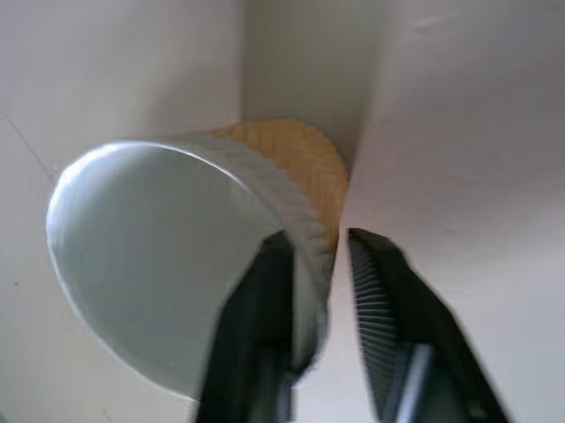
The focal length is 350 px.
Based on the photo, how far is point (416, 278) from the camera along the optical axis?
0.072 meters

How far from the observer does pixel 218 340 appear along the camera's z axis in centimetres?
6.4

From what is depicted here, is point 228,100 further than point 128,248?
Yes

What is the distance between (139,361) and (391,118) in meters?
0.119

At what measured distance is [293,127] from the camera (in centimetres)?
12.8

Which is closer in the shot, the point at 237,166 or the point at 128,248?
the point at 237,166

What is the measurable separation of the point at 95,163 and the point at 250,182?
52 mm

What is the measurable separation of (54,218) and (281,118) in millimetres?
86

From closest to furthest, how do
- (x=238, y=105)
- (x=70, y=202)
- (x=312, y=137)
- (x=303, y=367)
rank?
1. (x=303, y=367)
2. (x=70, y=202)
3. (x=312, y=137)
4. (x=238, y=105)

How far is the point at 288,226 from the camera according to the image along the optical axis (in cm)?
7.1

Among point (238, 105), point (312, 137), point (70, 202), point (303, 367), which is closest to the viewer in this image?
point (303, 367)

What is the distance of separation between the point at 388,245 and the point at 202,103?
0.115 m

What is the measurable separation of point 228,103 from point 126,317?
98 millimetres

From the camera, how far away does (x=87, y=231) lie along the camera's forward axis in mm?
103

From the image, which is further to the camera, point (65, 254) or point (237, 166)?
point (65, 254)

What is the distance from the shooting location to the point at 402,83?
12.6 centimetres

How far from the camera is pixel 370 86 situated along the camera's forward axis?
0.130 metres

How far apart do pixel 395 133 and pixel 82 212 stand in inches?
4.35

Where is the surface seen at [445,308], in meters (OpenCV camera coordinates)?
(0.032, 0.019, 0.068)

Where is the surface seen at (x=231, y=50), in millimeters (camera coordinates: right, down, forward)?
(-21, -68, 145)

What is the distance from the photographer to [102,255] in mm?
107

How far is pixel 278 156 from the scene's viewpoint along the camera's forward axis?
0.301 ft

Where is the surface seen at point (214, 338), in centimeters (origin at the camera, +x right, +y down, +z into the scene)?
(-1.3, 2.4, 6.6)
